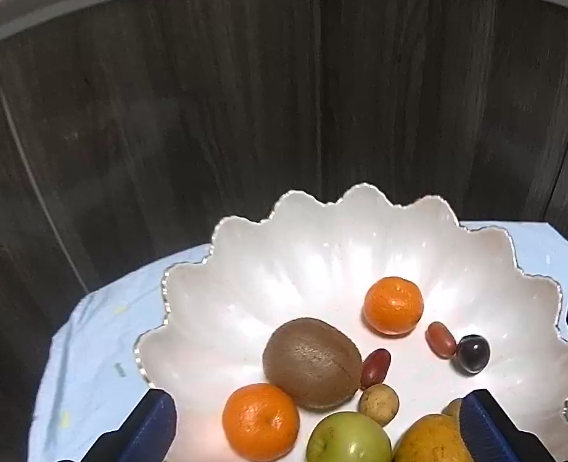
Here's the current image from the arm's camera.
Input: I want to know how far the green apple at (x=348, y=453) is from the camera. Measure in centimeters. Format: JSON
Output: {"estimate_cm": 16.7}
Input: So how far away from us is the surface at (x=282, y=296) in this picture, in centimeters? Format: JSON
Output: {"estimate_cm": 30.3}
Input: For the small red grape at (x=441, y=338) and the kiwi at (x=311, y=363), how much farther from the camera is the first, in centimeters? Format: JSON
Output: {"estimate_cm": 3.9}
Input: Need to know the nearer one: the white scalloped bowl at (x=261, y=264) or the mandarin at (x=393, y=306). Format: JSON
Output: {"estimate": "mandarin"}
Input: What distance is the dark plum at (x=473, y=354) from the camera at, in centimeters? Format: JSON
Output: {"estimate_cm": 22.6}
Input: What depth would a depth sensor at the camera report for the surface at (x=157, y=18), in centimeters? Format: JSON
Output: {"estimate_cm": 35.6}
